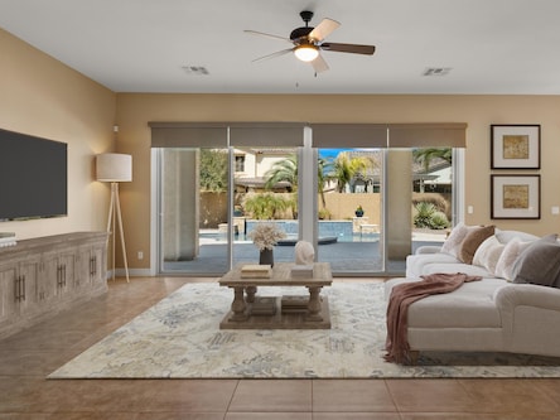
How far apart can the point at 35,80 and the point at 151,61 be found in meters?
1.26

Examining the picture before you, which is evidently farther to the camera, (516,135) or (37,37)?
(516,135)

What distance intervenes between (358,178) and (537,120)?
9.62 feet

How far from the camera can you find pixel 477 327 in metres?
3.04

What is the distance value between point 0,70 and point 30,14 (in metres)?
0.73

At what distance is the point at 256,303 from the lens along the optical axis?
4.51m

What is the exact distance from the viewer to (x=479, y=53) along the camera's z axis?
493cm

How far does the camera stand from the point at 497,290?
3.12 m

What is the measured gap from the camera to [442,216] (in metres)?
7.06

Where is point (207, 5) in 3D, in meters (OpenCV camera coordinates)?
(-0.62, -1.77, 3.94)

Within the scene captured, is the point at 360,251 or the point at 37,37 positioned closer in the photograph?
the point at 37,37

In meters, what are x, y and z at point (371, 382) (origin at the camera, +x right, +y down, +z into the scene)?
(0.59, 1.11, 2.84)

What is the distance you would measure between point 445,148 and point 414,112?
2.44ft

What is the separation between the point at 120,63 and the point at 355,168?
159 inches

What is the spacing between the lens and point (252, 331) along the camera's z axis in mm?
3968

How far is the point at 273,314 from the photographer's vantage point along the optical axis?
4.30 meters

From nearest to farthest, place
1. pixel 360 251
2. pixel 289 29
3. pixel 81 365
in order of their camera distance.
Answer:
pixel 81 365 < pixel 289 29 < pixel 360 251

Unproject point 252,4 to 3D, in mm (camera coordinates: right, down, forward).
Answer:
(-226, -1763, 3869)

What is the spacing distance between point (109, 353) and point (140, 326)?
0.77 meters

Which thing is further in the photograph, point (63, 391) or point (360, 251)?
point (360, 251)

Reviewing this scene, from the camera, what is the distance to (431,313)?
3.08m

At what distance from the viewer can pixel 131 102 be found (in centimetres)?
705

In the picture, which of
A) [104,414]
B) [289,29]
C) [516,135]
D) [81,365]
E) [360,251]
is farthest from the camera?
[360,251]
